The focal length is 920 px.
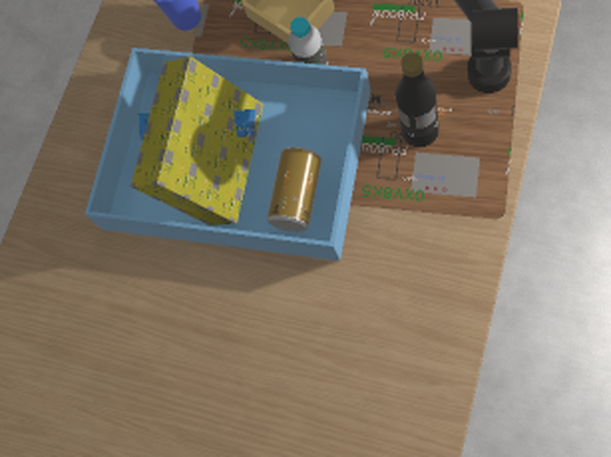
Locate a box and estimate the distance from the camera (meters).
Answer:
(196, 144), 1.387 meters

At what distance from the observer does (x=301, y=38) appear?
1.43 m

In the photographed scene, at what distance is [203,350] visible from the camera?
1.42m

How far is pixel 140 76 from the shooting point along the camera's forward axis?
5.135 feet

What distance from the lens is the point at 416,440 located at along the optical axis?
132.7cm

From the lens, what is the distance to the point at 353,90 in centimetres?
151.7

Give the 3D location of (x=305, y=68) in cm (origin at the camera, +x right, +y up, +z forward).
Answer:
(0.0, 26.0, 147.4)

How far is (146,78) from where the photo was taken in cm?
159.1

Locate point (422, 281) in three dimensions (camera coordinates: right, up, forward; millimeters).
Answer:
(179, -80, 1400)

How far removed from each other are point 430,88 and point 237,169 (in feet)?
1.10

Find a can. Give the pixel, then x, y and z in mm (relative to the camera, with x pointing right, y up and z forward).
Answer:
[295,189], at (-15, 60, 1409)

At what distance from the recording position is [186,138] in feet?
4.50

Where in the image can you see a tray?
[287,0]

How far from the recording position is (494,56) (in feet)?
4.53
